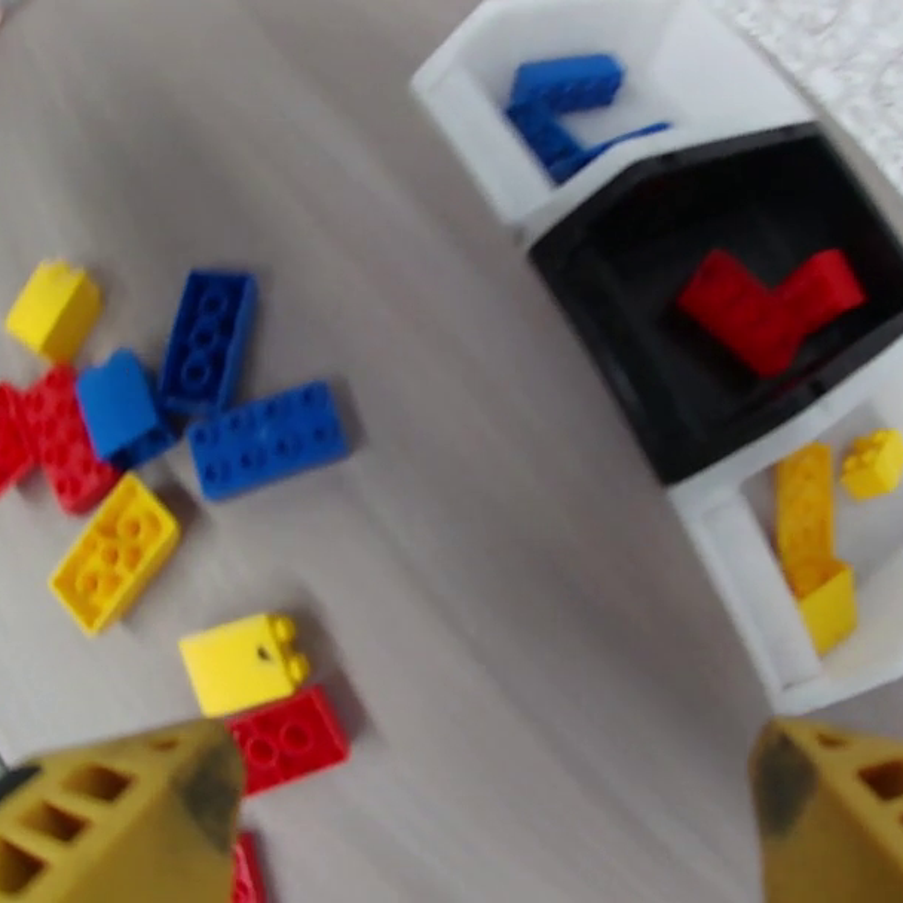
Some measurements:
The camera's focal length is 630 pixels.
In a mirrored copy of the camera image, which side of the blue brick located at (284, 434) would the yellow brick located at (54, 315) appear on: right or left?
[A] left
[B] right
[B]
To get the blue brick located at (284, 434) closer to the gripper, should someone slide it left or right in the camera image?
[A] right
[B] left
[A]
